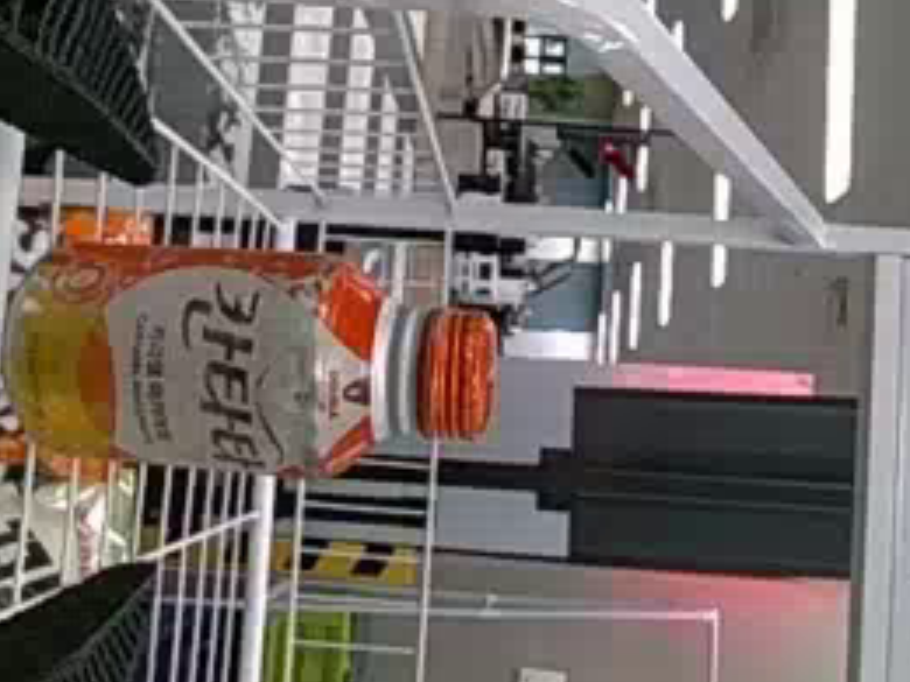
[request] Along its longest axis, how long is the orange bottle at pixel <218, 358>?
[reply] Approximately 12.9 cm.
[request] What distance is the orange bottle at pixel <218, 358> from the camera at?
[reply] Approximately 19.4 cm.
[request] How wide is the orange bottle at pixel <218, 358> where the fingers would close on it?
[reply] Approximately 5.8 cm.
